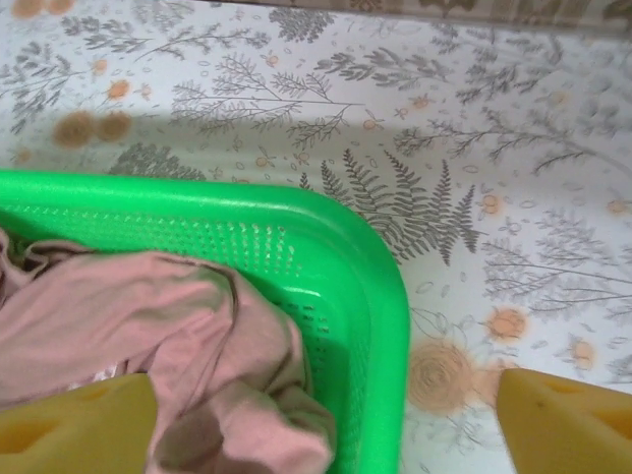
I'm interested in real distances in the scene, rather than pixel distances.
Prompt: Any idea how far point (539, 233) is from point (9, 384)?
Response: ~37.0 centimetres.

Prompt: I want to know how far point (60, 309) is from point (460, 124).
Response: ~31.5 centimetres.

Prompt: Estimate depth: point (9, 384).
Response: ~26.8 centimetres.

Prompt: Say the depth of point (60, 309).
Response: ~27.6 centimetres.

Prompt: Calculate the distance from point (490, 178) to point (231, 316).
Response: ~20.0 centimetres.

